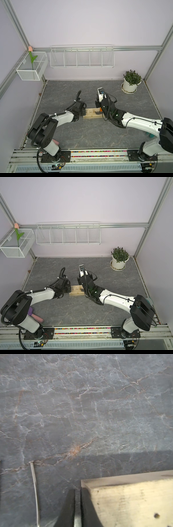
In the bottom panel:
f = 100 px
Q: In the image from the wrist camera, what shift lines the gripper up on the pale wooden block at <145, 500>? Say it as you would aloud.
A: Right: seven centimetres and down: one centimetre
Q: Along the viewing direction, how far away is the pale wooden block at <145, 500>? Say it as you would aloud.
A: Ten centimetres
